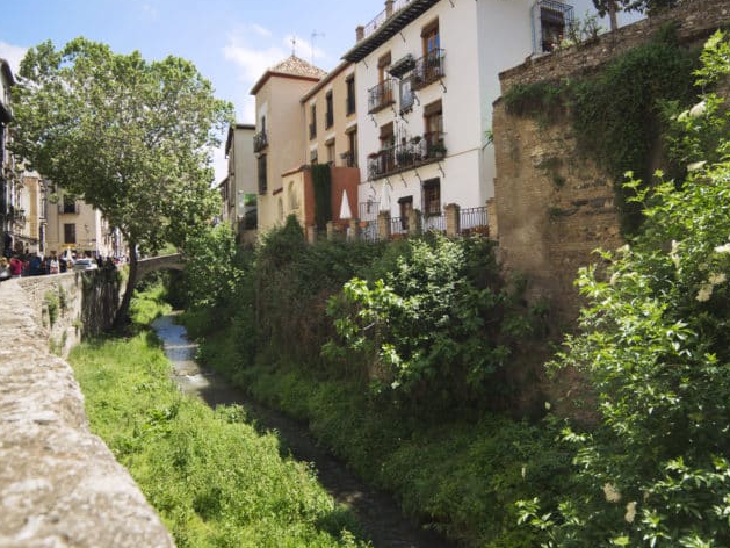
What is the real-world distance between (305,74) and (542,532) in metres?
27.7

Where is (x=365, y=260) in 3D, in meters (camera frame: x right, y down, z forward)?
(0.05, -0.38, 14.49)

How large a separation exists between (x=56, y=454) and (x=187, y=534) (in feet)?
23.9

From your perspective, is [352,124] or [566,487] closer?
[566,487]

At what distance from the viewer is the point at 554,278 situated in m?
9.49

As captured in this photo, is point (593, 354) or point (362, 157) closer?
point (593, 354)

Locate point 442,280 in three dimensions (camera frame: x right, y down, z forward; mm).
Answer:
(1625, 120, 10961)

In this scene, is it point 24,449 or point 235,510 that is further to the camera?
point 235,510

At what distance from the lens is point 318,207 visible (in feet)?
73.9

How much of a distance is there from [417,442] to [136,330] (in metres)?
16.4

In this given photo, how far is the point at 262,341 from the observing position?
19.2m

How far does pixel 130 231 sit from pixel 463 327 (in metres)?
15.4

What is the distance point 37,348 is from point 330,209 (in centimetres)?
1915

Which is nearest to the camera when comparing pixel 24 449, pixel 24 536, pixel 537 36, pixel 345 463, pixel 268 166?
pixel 24 536

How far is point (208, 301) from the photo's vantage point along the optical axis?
2484 cm

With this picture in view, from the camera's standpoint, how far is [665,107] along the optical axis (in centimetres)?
578

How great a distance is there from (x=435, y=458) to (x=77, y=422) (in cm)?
870

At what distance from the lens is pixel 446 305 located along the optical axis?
10.5 m

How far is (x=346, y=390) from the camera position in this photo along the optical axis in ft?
44.5

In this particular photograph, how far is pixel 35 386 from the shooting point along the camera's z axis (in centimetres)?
250

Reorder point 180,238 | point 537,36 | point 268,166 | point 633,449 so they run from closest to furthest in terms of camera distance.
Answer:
point 633,449 → point 537,36 → point 180,238 → point 268,166

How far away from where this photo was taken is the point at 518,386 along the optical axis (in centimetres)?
1010

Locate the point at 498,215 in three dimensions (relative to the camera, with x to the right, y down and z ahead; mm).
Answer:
(2685, -1176, 10514)
